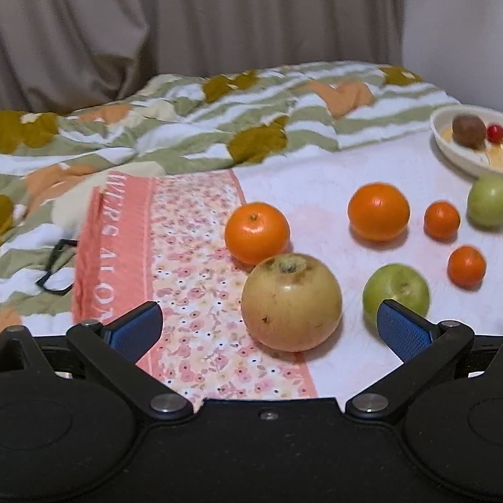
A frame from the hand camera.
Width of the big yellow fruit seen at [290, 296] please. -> 0.069 metres
